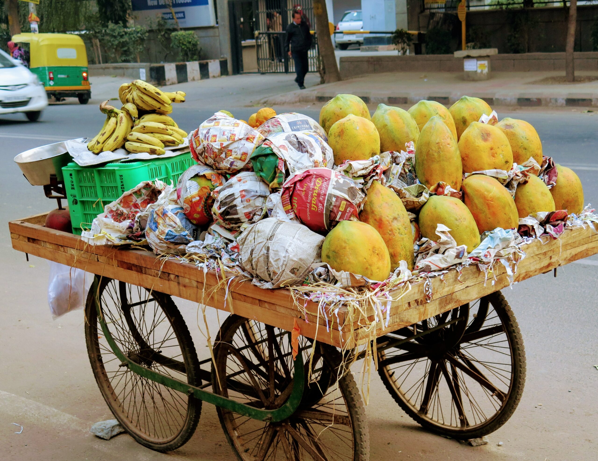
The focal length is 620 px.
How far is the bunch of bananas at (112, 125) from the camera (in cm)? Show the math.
Opposite edges: (127, 103), (112, 151)
True size ≈ 25.6 cm
Size in the image = √((127 − 112)² + (151 − 103)²) = 50 px
Distance = focal length × true size ÷ size in the image = 620 × 25.6 ÷ 50 = 317.4 cm
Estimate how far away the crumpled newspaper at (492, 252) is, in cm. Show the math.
Opposite edges: (515, 229), (494, 275)
True size ≈ 17.2 cm
Size in the image = √((515 − 494)² + (275 − 229)²) = 51 px
Distance = focal length × true size ÷ size in the image = 620 × 17.2 ÷ 51 = 209.1 cm
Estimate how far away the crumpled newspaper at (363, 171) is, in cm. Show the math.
Opposite edges: (335, 169), (391, 157)
True size ≈ 20.2 cm
Size in the image = √((391 − 335)² + (169 − 157)²) = 57 px
Distance = focal length × true size ÷ size in the image = 620 × 20.2 ÷ 57 = 219.7 cm
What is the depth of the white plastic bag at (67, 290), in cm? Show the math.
Opposite edges: (54, 262), (54, 319)
True size ≈ 29.4 cm
Size in the image = 319 − 262 = 57 px
Distance = focal length × true size ÷ size in the image = 620 × 29.4 ÷ 57 = 319.8 cm
